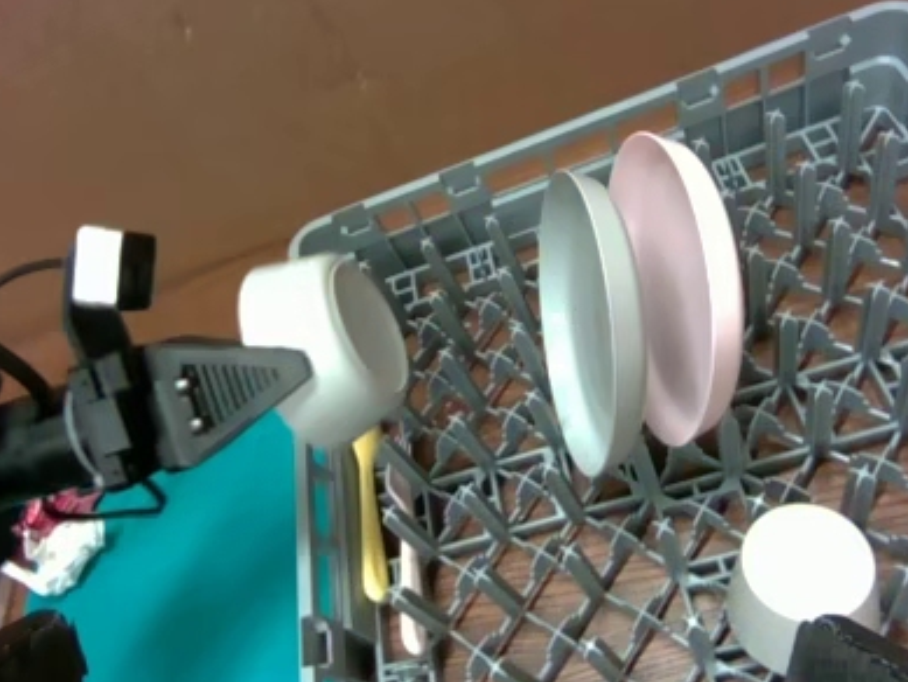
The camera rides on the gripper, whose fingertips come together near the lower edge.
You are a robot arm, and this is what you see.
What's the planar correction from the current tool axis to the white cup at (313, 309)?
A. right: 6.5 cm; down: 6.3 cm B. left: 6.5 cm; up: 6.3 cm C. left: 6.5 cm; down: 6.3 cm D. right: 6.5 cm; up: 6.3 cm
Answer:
C
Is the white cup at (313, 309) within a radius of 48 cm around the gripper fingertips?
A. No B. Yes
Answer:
B
